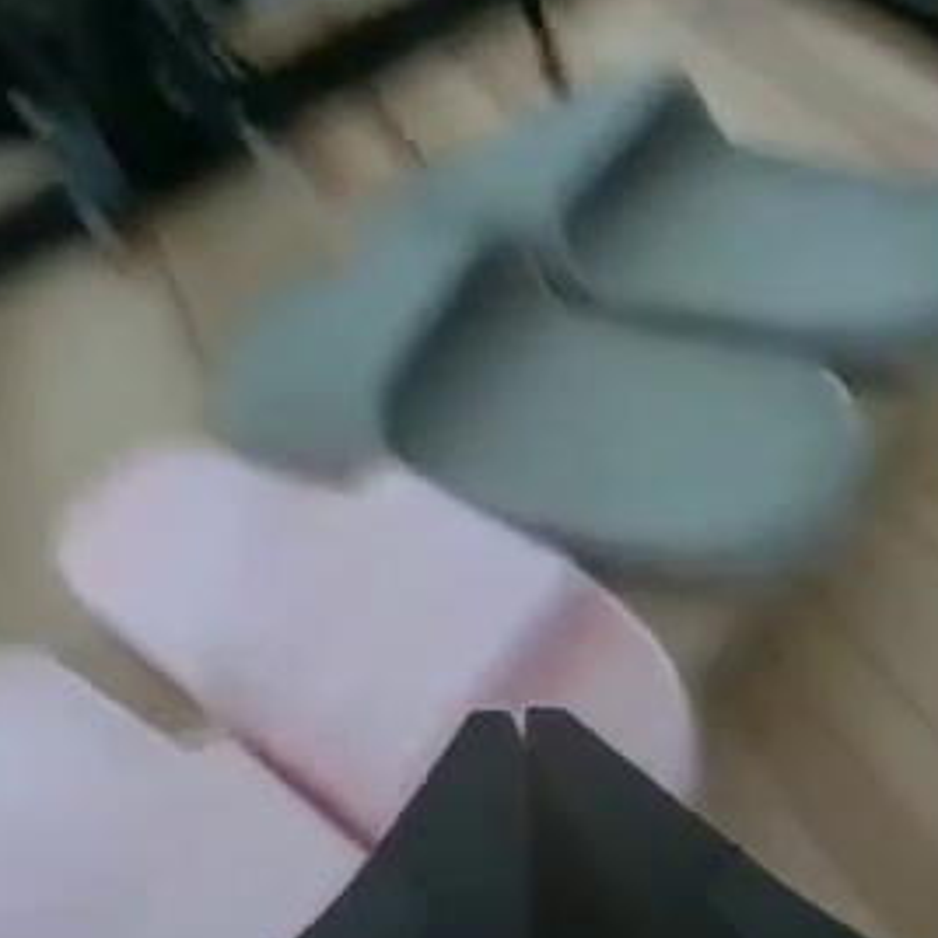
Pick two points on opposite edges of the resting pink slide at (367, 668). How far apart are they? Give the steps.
Actual span ≈ 9.2 cm
Endpoints: (281, 771), (493, 519)
Span in the image = √((493 − 281)² + (771 − 519)²) = 329 px
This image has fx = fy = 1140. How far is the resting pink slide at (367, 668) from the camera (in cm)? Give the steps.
Depth = focal length × actual span ÷ span in the image = 1140 × 9.2 ÷ 329 = 31.9 cm
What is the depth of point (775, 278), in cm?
37.7
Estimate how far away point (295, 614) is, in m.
0.31
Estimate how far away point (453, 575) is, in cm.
31.2
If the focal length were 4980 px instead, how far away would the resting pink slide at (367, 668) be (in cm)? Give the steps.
Depth = focal length × actual span ÷ span in the image = 4980 × 9.2 ÷ 329 = 139.3 cm
